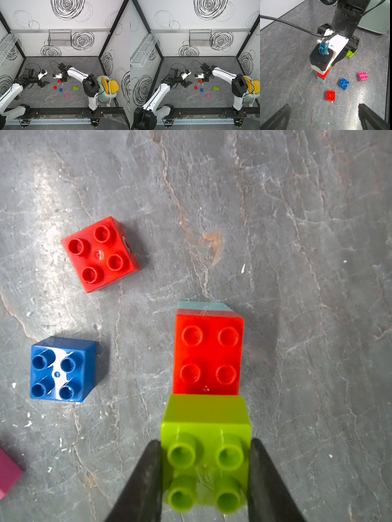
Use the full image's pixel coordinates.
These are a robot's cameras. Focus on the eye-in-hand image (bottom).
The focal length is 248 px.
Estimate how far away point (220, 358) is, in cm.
11.3
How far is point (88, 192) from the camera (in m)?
0.16
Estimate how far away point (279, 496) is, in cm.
6.5
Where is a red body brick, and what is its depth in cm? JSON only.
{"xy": [208, 354], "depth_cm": 11.3}
